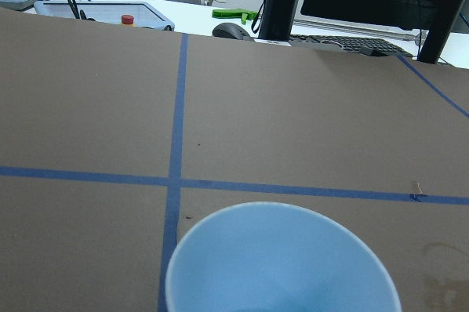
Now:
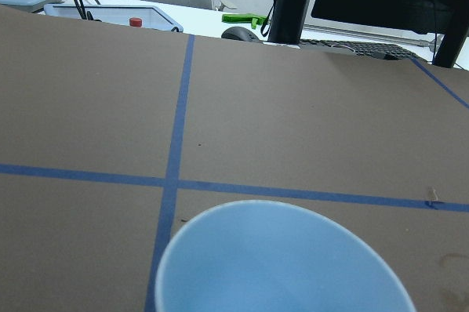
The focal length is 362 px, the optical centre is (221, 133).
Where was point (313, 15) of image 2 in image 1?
[302, 12]
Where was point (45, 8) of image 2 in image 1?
[36, 5]
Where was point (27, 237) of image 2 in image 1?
[44, 236]
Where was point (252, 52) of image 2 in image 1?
[244, 50]
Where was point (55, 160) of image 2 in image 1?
[62, 162]
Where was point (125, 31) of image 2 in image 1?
[119, 31]
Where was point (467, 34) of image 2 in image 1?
[450, 29]
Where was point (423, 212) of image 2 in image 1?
[408, 205]
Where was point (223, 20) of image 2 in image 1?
[214, 16]
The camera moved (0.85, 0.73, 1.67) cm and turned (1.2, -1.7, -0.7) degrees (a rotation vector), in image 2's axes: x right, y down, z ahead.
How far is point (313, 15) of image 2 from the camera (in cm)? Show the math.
Same point in image 1: (302, 12)
Lens distortion: small
With the camera's turn undone = (302, 12) rotated by (-1.2, 1.7, 0.7) degrees = (314, 21)
Shift in y = 21 - 15 = 6 px, too small to triangulate
Depth: about 71.8 cm
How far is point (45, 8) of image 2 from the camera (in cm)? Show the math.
Same point in image 1: (36, 5)
Lens distortion: small
With the camera's turn undone = (36, 5) rotated by (-1.2, 1.7, 0.7) degrees = (52, 13)
Shift in x = 52 - 45 = 7 px, too small to triangulate
Depth: about 87.9 cm
